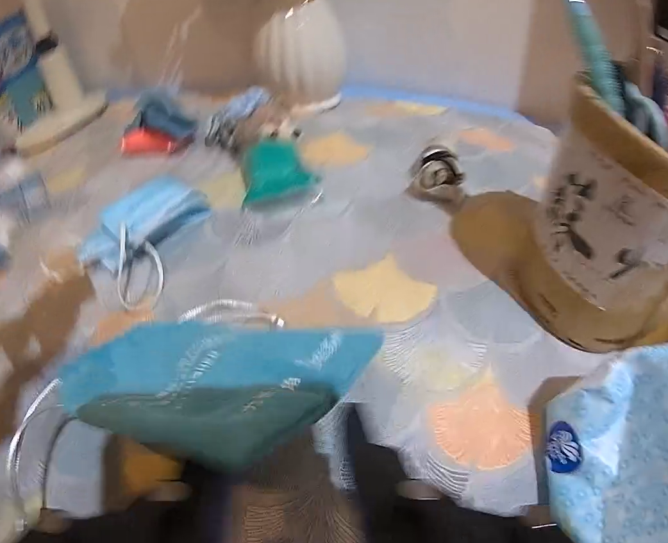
[request] the depth at the point at x=416, y=402? Reply in plain English.
[reply] As far as I can tell, the point at x=416, y=402 is 17.1 centimetres from the camera.
[request] depth check: the point at x=522, y=222 vs the point at x=401, y=173, which is farther
Reply in plain English.
[reply] Between the point at x=522, y=222 and the point at x=401, y=173, the more distant from the lens is the point at x=401, y=173.
[request] Verify: the point at x=47, y=292 has smaller depth from the camera than the point at x=46, y=501. (Y/N)
[reply] N.
[request] Estimate depth: the point at x=190, y=191. Reply in plain English.
[reply] The distance between the camera and the point at x=190, y=191 comes out to 25.8 centimetres.
[request] How far from the camera would you say the point at x=74, y=476 is? Reply in plain English.
[reply] The point at x=74, y=476 appears at a camera distance of 14.3 centimetres.
[request] How far is the point at x=401, y=173 away from the point at x=47, y=292? Reply in plain English.
[reply] A string stretched from the point at x=401, y=173 to the point at x=47, y=292 would measure 27.4 centimetres.
